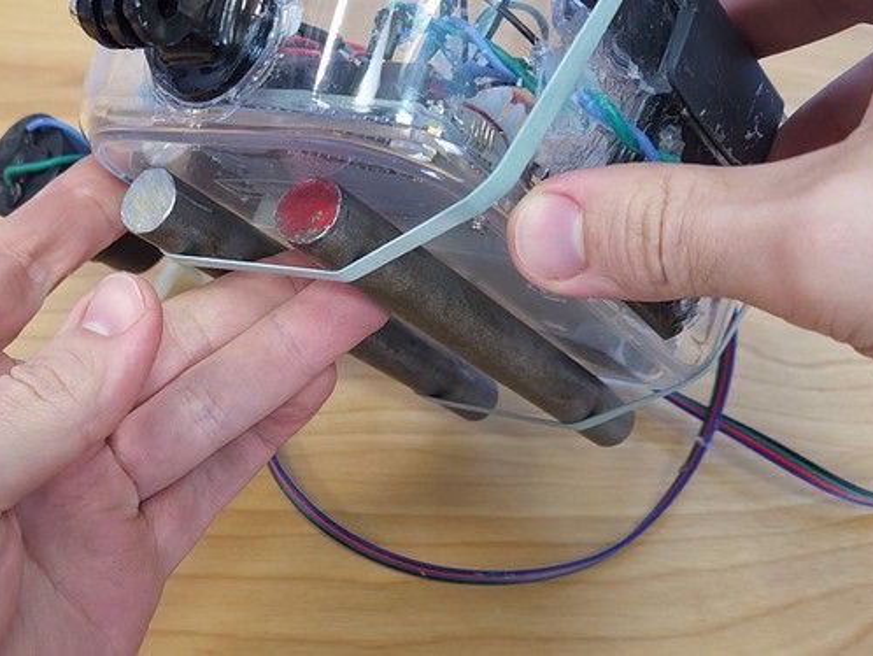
camera depth of the blue wire near x=481, y=46 - 32 cm
the green wire near x=623, y=125 vs the wire bundle near x=665, y=500 nearer camera - the green wire
true distance the blue wire near x=481, y=46 to the wire bundle near x=665, y=500 - 16 cm
the metal rod near x=241, y=239 camera distance - 36 cm
estimated 3D distance, the metal rod near x=241, y=239 to the green wire near x=623, y=125 - 9 cm
